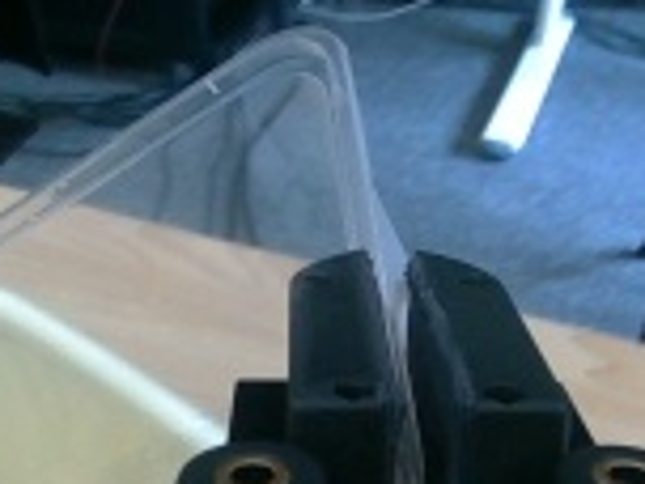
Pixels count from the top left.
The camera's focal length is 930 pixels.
**Question:** Let me know the depth of point (417, 108). Don't use digits.
**Answer:** One hundred sixty-seven centimetres.

**Question:** From where this photo was taken, how far away is point (625, 44)? Don't use digits.
**Answer:** One hundred eighty-two centimetres.

**Question:** At what distance from the camera does point (286, 2) appear? Don't use digits.
**Answer:** One hundred seventy centimetres.

**Question:** what depth is point (621, 286) at
Don't use digits.
**Answer:** One hundred thirty-one centimetres.

**Question:** Can you tell how far point (473, 154) is from the camera? Don't use digits.
**Answer:** One hundred fifty-six centimetres.

**Question:** i need the depth for point (562, 82)
Don't use digits.
**Answer:** One hundred seventy-two centimetres.

